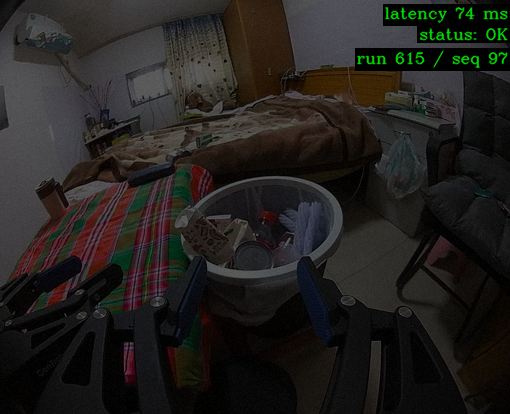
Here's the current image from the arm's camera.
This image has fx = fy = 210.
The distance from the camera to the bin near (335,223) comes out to 25.5 centimetres.
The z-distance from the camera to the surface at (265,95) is 202.6 centimetres.
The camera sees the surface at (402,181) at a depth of 72.3 centimetres.
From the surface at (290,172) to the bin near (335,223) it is 61.6 centimetres.
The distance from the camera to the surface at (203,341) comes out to 18.3 centimetres.
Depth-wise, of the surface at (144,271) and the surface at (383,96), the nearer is the surface at (144,271).
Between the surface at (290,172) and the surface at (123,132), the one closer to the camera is the surface at (290,172).
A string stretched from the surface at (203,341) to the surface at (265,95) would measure 230.6 centimetres.
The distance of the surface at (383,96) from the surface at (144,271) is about 144.8 centimetres.
